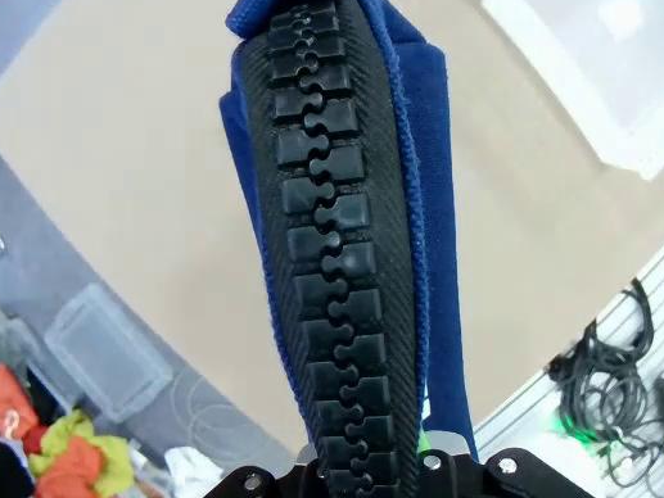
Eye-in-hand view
### Which one's nearer, the spot at pixel (596, 240) or the spot at pixel (216, 430)? Answer in JSON.
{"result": "spot at pixel (596, 240)"}

### Please tell me the depth of the spot at pixel (466, 223) as seen from the camera. Give it in cm. Answer in JSON.
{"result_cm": 40.6}

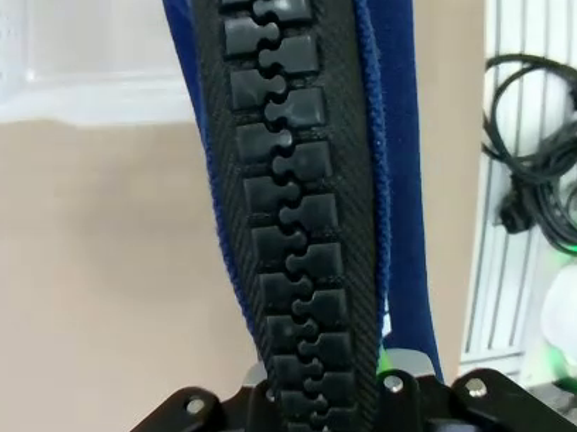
### Which one's nearer, the spot at pixel (306, 335) or the spot at pixel (108, 336)? Answer in JSON.
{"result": "spot at pixel (306, 335)"}

### Please tell me the depth of the spot at pixel (0, 415) as seen from the camera. Give it in cm. Answer in JSON.
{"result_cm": 38.5}

